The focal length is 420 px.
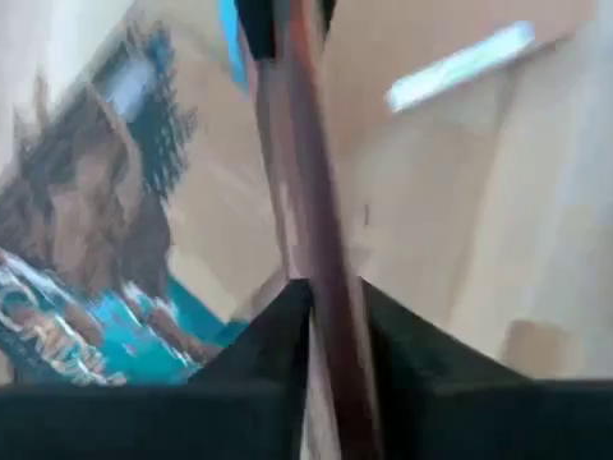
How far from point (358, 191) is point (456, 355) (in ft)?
0.628

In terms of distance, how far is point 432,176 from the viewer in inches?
9.94

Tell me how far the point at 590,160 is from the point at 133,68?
0.914 feet

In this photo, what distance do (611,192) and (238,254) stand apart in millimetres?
229

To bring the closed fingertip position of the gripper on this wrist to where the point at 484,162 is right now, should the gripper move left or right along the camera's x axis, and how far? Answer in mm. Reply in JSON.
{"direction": "right", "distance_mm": 100}

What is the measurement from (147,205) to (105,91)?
0.238 feet

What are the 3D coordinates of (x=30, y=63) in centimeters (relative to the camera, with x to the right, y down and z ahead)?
(-16.8, -10.1, 24.2)

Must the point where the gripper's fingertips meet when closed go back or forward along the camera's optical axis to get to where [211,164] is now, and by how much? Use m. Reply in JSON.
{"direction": "forward", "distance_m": 0.141}

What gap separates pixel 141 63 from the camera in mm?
243

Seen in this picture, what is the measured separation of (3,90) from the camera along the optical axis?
0.244 meters

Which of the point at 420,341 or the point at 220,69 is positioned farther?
the point at 220,69

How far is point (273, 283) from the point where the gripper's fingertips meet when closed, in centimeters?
15.4

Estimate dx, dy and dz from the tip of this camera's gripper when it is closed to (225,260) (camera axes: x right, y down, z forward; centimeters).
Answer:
(-5.7, 0.0, 14.9)

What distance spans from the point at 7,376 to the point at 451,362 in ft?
1.024

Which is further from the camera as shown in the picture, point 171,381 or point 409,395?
point 171,381

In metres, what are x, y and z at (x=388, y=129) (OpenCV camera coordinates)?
(0.049, -0.060, 0.249)

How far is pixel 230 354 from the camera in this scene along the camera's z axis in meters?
0.066

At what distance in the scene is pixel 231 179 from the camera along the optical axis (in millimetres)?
252

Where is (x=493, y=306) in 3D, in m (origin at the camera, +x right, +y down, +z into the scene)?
(0.117, 0.048, 0.263)

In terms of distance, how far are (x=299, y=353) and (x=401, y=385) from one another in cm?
1.8

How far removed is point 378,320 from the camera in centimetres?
8.2

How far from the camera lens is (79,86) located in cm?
24.4

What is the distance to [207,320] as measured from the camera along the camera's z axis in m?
0.263

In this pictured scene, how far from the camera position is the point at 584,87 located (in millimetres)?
246
